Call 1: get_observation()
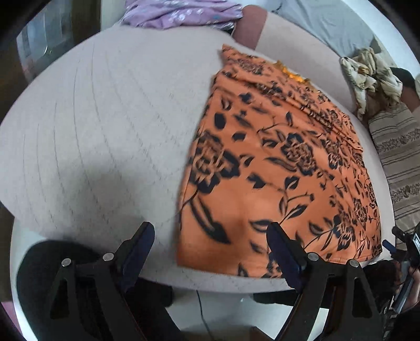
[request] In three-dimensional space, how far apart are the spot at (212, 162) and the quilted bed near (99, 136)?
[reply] 5.1in
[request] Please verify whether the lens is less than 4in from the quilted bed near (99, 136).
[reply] No
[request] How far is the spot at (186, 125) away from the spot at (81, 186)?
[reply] 5.2in
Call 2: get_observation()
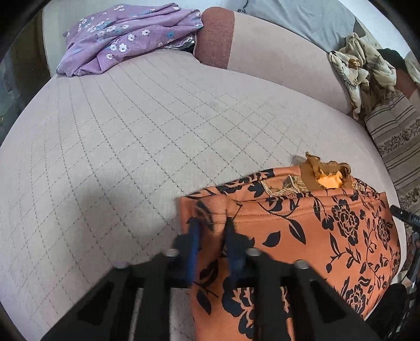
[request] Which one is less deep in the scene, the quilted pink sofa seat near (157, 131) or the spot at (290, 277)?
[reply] The spot at (290, 277)
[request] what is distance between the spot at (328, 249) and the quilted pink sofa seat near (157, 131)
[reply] 10.2in
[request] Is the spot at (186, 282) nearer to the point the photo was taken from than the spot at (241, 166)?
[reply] Yes
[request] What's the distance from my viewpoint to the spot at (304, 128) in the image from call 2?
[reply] 11.7in
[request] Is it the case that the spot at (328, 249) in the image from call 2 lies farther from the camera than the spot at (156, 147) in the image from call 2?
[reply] No
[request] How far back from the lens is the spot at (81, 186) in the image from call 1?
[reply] 4.6in
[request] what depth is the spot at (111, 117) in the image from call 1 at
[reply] 6.2in
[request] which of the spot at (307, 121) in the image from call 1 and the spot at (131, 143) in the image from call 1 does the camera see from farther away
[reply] The spot at (307, 121) in the image from call 1
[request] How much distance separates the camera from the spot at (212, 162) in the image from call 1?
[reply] 6.1in
